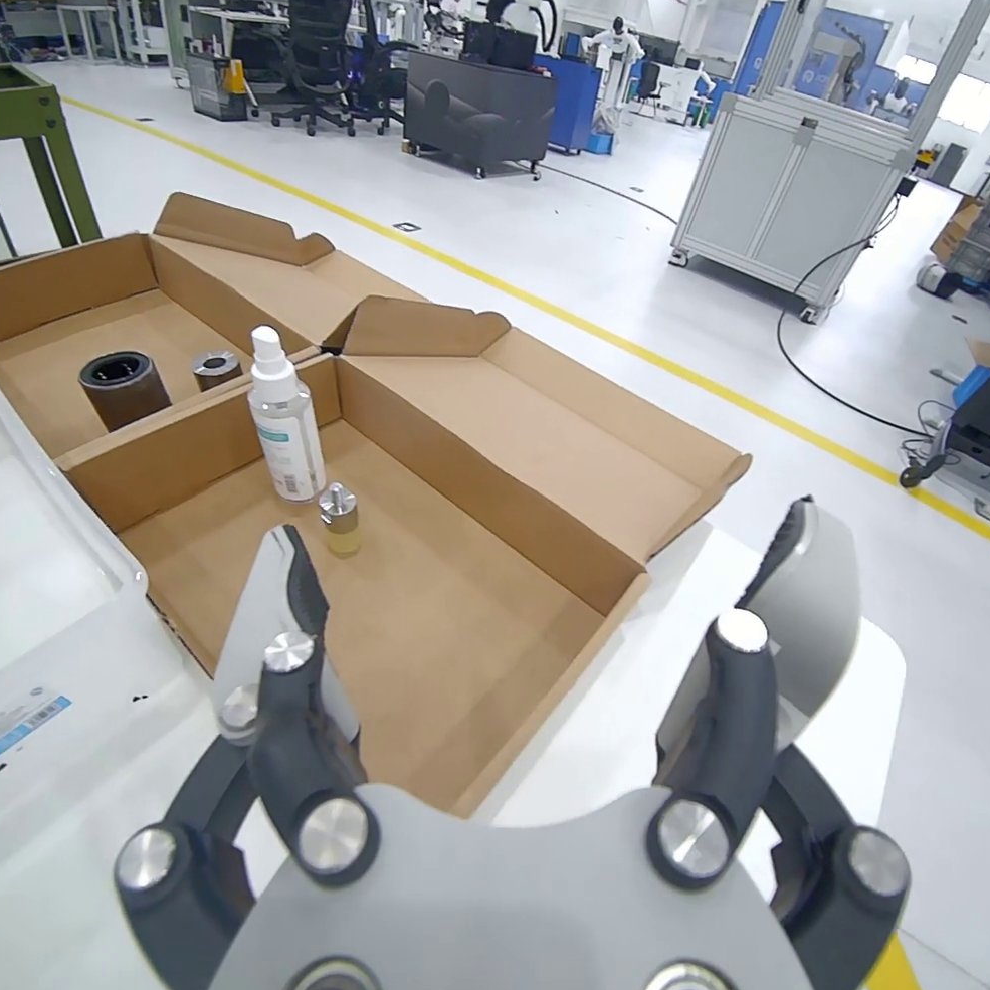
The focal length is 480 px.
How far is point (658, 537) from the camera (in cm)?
36.3
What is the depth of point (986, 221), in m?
3.154
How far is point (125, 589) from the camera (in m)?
0.230
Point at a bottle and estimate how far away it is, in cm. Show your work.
Position in the image: (282, 417)
Opposite edges: (254, 422), (312, 406)
Size in the image = √((312 − 254)² + (422 − 406)²) = 60 px
Physical size ≈ 4.0 cm
Depth = focal length × physical size ÷ size in the image = 480 × 4.0 ÷ 60 = 32.0 cm
